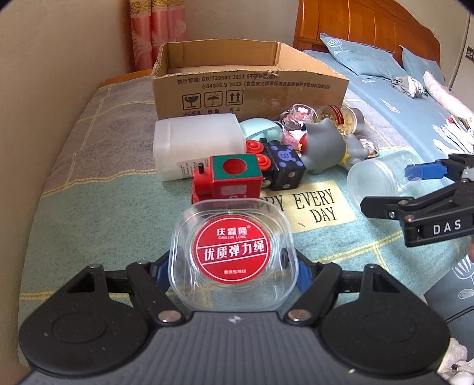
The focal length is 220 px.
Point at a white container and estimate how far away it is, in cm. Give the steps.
Pixel: (195, 145)
Edge pixels: (153, 152), (245, 139)
Apparent size = √((245 − 153)² + (152 − 139)²) = 93 px
Actual size ≈ 8.3 cm
Depth = focal length × actual size / apparent size = 220 × 8.3 / 93 = 19.6 cm
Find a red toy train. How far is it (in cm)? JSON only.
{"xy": [228, 178], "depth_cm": 15.2}
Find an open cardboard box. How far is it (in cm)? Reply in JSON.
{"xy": [248, 80], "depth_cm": 22.0}
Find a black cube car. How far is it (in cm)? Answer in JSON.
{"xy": [284, 169], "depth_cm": 18.9}
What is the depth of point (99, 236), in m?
0.167
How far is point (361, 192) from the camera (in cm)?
19.3
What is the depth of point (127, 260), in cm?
15.6
